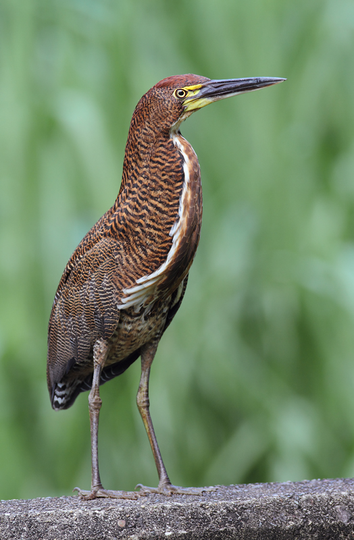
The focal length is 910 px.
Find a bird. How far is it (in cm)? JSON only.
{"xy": [134, 262], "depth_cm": 106.7}
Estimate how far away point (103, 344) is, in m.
1.114
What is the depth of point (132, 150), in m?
1.104
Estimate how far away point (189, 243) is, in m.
1.053
